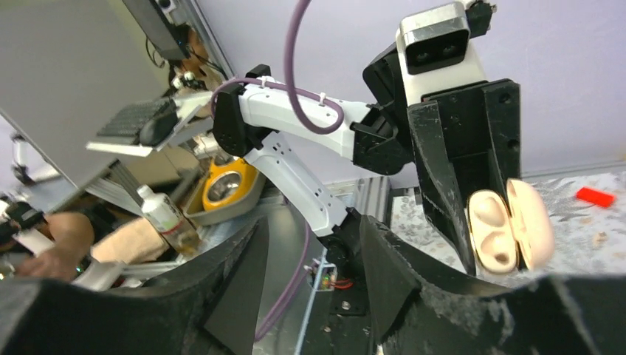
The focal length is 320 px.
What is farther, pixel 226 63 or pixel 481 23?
pixel 226 63

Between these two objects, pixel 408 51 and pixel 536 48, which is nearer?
pixel 408 51

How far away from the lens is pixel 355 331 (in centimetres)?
55.1

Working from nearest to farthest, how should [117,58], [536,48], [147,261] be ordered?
[536,48] → [147,261] → [117,58]

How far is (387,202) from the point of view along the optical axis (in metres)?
0.80

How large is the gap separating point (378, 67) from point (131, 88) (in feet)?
7.89

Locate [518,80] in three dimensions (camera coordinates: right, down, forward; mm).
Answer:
(411, -205, 642)

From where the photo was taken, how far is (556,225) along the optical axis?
57.2 centimetres

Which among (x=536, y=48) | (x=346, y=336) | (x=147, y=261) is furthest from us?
(x=147, y=261)

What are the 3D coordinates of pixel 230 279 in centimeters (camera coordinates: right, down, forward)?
(-2.2, 2.5, 8.2)

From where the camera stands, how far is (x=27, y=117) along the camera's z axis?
1729 millimetres

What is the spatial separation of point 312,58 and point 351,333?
56.7cm

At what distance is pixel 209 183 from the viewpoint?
1.08 metres

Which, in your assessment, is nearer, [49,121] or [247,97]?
[247,97]

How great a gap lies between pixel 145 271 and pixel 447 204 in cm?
92.3

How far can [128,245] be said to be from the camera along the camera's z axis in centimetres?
130.1

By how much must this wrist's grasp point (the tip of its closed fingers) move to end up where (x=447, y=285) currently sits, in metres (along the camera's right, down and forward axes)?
(0.029, 0.004, -0.082)

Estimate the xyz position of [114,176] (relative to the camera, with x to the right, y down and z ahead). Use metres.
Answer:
(-1.338, -0.031, 2.098)

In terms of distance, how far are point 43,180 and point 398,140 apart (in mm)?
3044

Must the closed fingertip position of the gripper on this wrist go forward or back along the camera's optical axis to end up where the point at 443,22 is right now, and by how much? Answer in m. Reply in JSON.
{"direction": "forward", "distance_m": 0.056}

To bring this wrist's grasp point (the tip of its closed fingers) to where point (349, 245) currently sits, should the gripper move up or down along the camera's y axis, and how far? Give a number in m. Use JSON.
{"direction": "down", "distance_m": 0.095}

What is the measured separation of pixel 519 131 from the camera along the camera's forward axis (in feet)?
0.70

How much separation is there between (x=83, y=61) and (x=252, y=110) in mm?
2151

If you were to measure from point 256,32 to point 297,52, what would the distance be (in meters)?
0.10

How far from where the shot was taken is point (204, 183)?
111.4 centimetres

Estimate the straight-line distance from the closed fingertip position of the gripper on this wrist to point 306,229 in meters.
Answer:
0.67

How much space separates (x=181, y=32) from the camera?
714 millimetres
